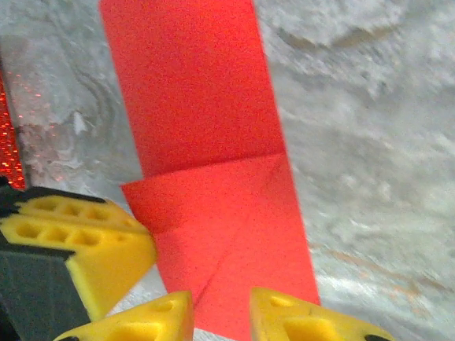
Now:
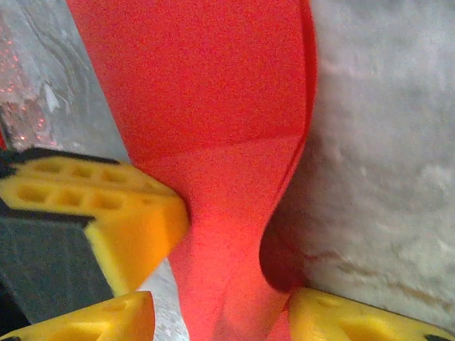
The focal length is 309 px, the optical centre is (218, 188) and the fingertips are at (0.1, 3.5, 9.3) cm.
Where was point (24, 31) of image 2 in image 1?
[63, 69]
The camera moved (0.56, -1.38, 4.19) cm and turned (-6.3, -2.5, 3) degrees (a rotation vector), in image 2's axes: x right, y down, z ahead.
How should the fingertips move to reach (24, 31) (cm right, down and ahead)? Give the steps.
In image 1: (63, 69)
Lens distortion: small
With the camera's turn undone = (63, 69) rotated by (6.3, 2.5, -3) degrees = (66, 40)
Parallax in x = 66 - 24 = 42 px
Pixels from centre = 66 - 218 = -152 px
Depth = (focal length * move right - pixels from centre * move ahead) / parallax = (309 * 0.56 - (-152) * 4.19) / 42 = (173.04 - (-636.88)) / 42 = 809.92 / 42 = 19.3 cm
Right of the camera: about -12.3 cm
Down from the camera: about -10.0 cm
Offset = (right, down, depth) - fingertips = (-12.3, -10.0, 19.3) - (0.1, 3.5, 9.3) = (-12.4, -13.5, 10.0) cm
If I closed now, would that point be between the fingertips? no
